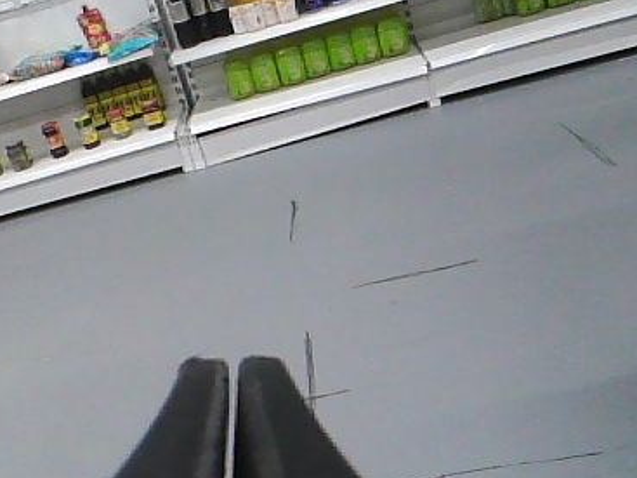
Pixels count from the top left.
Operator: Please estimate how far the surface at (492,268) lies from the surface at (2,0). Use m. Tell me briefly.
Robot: ~2.27 m
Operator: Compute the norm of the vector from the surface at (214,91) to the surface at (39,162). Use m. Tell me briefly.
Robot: Estimated: 0.76 m.
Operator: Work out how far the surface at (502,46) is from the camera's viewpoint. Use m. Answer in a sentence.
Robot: Its depth is about 3.07 m.
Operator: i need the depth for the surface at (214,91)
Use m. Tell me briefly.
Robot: 3.47 m.
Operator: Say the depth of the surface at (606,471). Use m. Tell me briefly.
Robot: Roughly 1.40 m.
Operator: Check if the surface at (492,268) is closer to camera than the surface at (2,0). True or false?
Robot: True.
